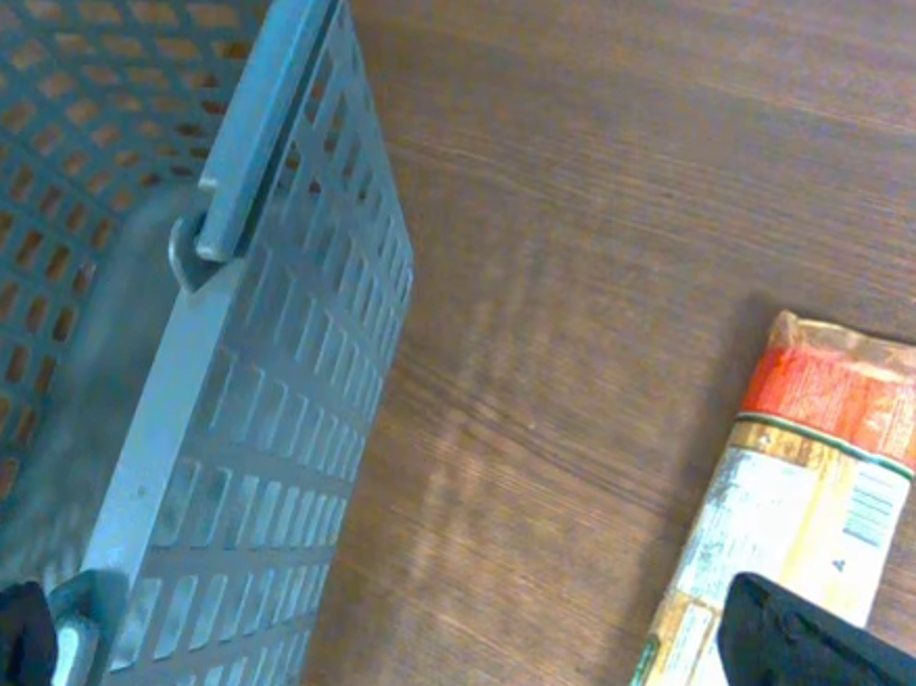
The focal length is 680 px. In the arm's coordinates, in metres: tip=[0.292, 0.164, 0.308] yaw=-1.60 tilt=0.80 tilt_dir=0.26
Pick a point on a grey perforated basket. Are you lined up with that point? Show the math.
Grey perforated basket: at (67, 263)
Where the gripper would land if lowered vertically: (543, 596)
Error right in the image ≈ -0.298 m
Error up in the image ≈ 0.211 m
Image right, in the arm's axes = (cos(yaw), sin(yaw)) = (cos(-1.60), sin(-1.60)) = (-0.029, -1.000)
Image up, in the arm's axes = (-sin(yaw), cos(yaw)) = (1.000, -0.029)
Move = error right × image right + error up × image up = -0.298 × (-0.029, -1.000) + 0.211 × (1.000, -0.029) = (0.220, 0.292) m
New position = tip + move = (0.292, 0.164) + (0.220, 0.292) = (0.512, 0.456) m
Distance to move = √(0.220² + 0.292²) = 0.366 m
Lined up (within 0.02 m)? 0.366 ≥ 0.02, so no
